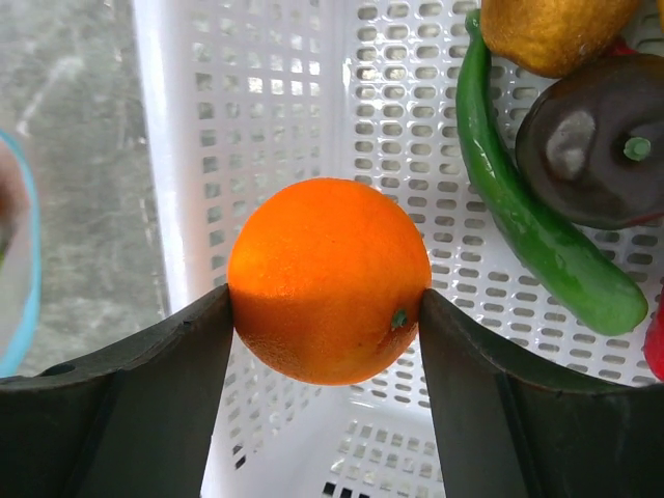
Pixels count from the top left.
[request] Depth estimate for the long green pepper at <529, 223>, please. No need to be exact. Tell me briefly.
[reply] Depth: 7 inches.
[request] The dark round fruit at <597, 140> is how far from the camera? No need to be exact. Tell me briefly.
[reply] 5 inches or so.
[request] Check which of pixel <640, 357> and the yellow-brown fruit at <550, 31> is farther from the camera. Tell me briefly.
[reply] Pixel <640, 357> lies farther out.
[request] Which one is more distant from the lens: pixel <132, 391> or pixel <178, 337>? Tell me briefly.
[reply] It would be pixel <178, 337>.
[request] Is pixel <272, 308> nearer the camera than pixel <81, 341> is?
[reply] yes
[request] Range to pixel <508, 386>? No need to be exact. Tell me briefly.
[reply] Estimated at 3 inches.
